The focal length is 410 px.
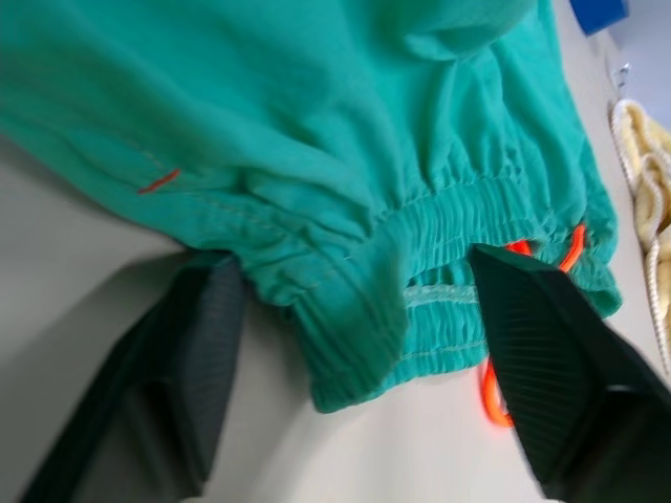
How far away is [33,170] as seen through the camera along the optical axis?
71mm

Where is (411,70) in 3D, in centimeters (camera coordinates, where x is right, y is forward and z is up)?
(2.3, 12.4, 5.4)

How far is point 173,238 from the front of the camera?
3.22 inches

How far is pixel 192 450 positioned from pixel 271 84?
0.067 m

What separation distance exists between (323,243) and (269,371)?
3.2cm

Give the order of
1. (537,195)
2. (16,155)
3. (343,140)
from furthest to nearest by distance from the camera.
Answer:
(537,195) → (343,140) → (16,155)

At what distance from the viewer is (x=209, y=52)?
0.075 m

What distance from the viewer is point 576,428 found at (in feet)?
0.208

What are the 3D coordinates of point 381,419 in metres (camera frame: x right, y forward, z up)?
(0.013, 0.113, -0.047)

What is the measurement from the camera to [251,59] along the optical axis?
78 mm

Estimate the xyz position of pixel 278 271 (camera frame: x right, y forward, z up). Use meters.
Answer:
(-0.012, 0.090, -0.005)

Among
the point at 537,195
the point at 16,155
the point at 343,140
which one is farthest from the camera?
the point at 537,195

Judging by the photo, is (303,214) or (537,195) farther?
(537,195)

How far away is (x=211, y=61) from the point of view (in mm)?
76

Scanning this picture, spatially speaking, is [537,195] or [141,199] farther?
[537,195]

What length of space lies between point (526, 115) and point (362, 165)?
0.400ft

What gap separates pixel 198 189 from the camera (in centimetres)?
8.1

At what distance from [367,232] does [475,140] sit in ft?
0.231

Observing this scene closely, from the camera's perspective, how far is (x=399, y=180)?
0.115m

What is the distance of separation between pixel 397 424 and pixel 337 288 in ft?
0.162

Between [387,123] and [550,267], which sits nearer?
[550,267]

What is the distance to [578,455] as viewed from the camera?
0.064 metres

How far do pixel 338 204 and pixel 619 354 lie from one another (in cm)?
5.9
